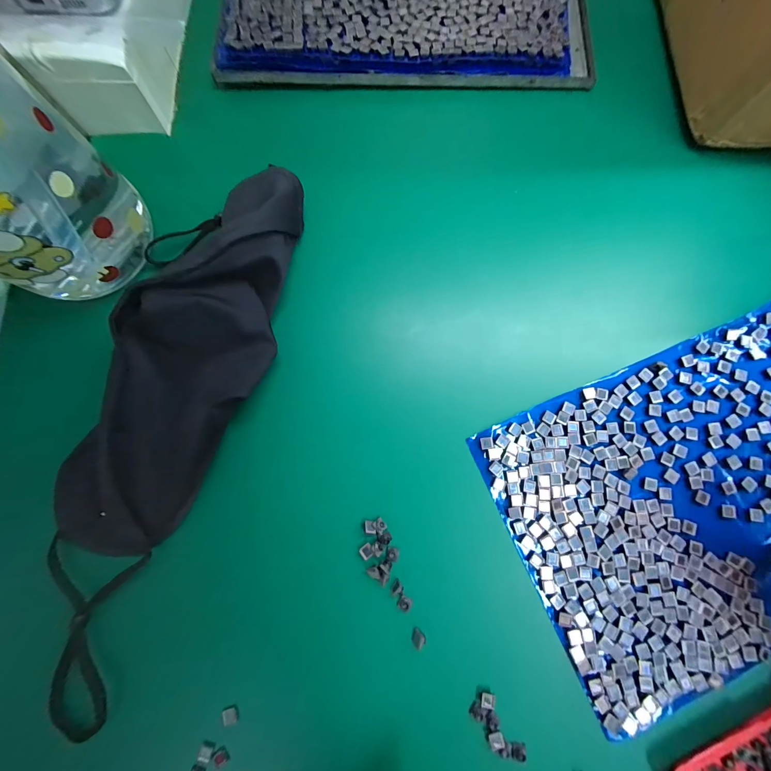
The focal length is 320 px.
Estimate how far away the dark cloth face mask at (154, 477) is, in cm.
16.2
